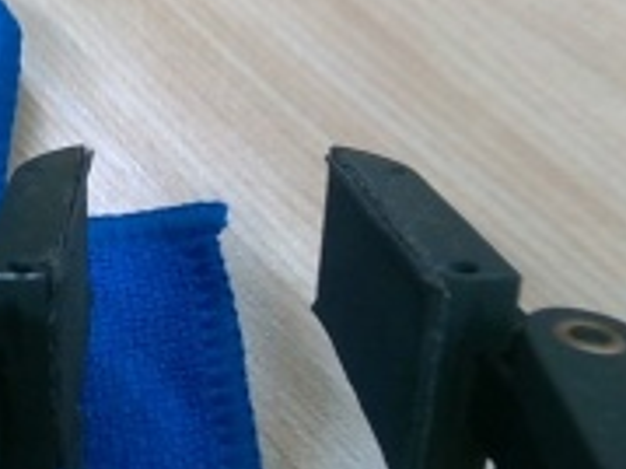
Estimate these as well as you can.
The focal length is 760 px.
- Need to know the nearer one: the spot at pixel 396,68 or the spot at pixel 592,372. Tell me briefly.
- The spot at pixel 592,372, it seems.
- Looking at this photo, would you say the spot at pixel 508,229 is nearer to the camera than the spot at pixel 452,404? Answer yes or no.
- No
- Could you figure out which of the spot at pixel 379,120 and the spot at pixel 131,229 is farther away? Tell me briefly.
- The spot at pixel 379,120 is further.
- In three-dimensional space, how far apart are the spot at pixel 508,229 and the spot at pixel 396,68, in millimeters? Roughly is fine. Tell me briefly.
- Estimated: 37 millimetres.
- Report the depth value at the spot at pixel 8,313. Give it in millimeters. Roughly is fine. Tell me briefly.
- Approximately 65 millimetres.
